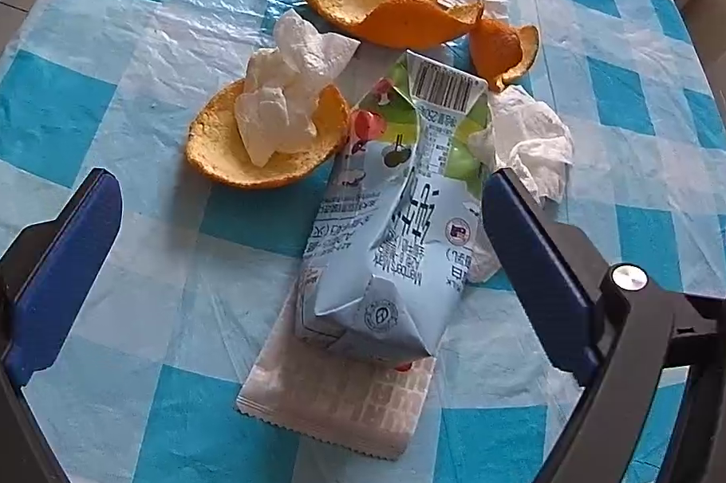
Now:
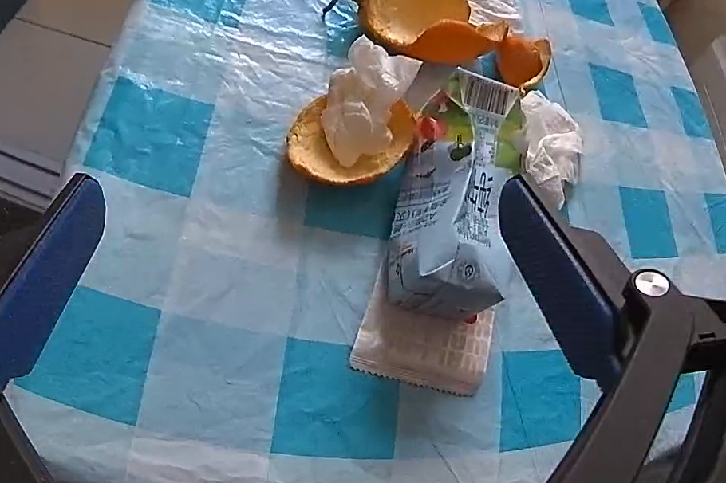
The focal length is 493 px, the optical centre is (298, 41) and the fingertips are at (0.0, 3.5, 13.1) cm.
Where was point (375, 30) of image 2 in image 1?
[320, 7]
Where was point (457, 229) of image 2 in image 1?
[374, 257]
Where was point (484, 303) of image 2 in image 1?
[408, 354]
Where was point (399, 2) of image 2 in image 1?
out of view
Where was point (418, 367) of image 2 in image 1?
[324, 420]
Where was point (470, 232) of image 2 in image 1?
[393, 263]
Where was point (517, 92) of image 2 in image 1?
[486, 84]
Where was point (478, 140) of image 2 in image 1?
[424, 142]
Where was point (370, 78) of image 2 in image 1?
[293, 59]
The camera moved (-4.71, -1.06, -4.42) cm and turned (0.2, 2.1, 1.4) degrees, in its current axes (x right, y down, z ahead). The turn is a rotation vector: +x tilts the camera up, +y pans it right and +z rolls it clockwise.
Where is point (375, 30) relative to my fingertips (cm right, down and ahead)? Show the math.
Match in image 1: (320, 7)
Lens distortion: small
Without the rotation = (320, 7) rotated by (-0.2, -2.1, -1.4) degrees = (301, 8)
Shift in x = 301 - 375 = -74 px
Pixels from centre = 301 - 298 = 3 px
Depth = (focal length * move right - pixels from centre * move ahead) / shift = (493 * (-4.71) - 3 * (-4.42)) / (-74) = (-2322.03 - (-13.26)) / (-74) = -2308.77 / (-74) = 31.2 cm
Right of the camera = (x - centre x) * depth / focal length = (375 - 298) * 31.2 / 493 = 4.9 cm
Down from the camera = (y - centre y) * depth / focal length = (30 - 41) * 31.2 / 493 = -0.7 cm
Offset = (right, down, depth) - fingertips = (4.9, -0.7, 31.2) - (0.0, 3.5, 13.1) = (4.9, -4.2, 18.1) cm
Between the fingers? no
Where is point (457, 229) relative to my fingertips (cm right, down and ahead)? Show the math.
Match in image 1: (374, 257)
Lens distortion: too large to triangulate
Estimated depth: about 19.2 cm
Right of the camera: about 6.8 cm
Down from the camera: about 8.1 cm
Offset = (right, down, depth) - fingertips = (6.8, 8.1, 19.2) - (0.0, 3.5, 13.1) = (6.8, 4.6, 6.1) cm
Between the fingers? no
